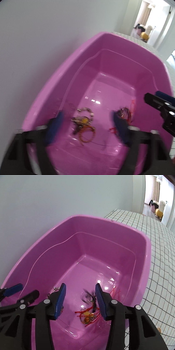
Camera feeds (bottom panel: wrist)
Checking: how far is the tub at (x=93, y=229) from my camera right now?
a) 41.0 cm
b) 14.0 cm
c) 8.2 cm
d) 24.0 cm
d
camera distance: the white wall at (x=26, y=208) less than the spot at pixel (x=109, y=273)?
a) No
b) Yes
b
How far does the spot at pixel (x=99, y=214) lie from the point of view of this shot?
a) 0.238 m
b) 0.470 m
b
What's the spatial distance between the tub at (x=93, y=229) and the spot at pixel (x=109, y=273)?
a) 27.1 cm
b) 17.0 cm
b
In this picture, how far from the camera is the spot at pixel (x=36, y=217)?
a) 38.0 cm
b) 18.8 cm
b
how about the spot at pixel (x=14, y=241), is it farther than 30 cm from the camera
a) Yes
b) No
b
